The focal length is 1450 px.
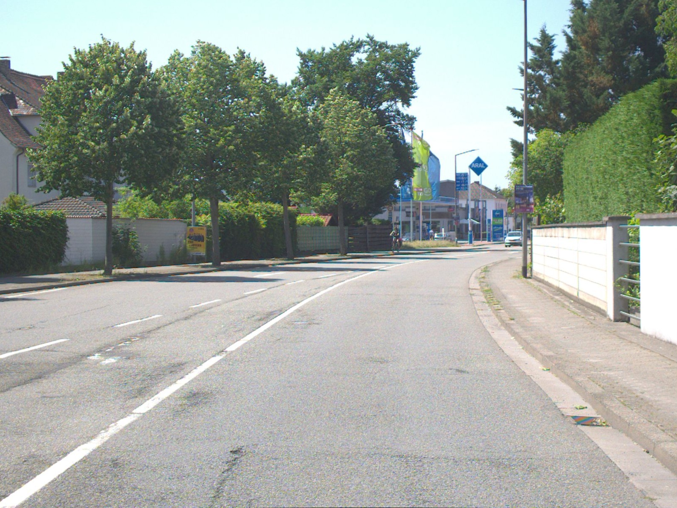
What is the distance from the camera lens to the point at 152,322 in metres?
23.8

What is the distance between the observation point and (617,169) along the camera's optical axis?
29.0 meters

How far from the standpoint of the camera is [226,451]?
32.4ft

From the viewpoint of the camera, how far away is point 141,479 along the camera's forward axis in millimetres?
8850

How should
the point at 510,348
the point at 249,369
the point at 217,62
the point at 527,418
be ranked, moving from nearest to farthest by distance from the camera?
the point at 527,418, the point at 249,369, the point at 510,348, the point at 217,62

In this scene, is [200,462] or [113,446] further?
[113,446]

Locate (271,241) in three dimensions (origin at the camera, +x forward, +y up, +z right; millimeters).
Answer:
(72376, 613, -3338)

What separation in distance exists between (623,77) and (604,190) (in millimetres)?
29634

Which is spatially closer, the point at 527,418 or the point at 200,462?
the point at 200,462

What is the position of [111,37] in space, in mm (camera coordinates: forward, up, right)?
(44732, 6621, -6976)

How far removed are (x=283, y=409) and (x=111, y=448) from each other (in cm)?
251

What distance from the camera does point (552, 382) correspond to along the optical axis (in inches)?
573

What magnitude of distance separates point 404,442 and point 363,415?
1479 millimetres

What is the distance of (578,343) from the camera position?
18640 millimetres

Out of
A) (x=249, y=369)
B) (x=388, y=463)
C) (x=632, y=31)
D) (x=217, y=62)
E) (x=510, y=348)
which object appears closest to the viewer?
(x=388, y=463)

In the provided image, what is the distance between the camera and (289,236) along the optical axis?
75301 mm

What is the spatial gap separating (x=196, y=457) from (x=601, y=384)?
5.24 metres

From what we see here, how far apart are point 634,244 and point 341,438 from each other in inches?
497

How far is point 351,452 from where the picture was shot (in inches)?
392

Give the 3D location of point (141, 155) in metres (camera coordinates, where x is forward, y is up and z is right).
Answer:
(43.25, 2.92, -5.87)

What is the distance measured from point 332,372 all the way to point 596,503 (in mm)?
7430

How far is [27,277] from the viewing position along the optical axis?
132ft

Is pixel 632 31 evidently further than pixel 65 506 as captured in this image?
Yes
